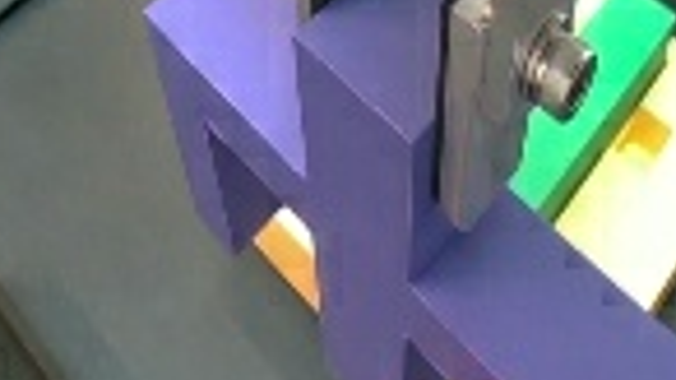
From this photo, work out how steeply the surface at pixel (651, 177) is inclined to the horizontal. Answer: 2°
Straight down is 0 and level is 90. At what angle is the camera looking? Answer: 38°
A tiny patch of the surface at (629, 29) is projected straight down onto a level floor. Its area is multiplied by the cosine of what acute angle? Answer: 1°
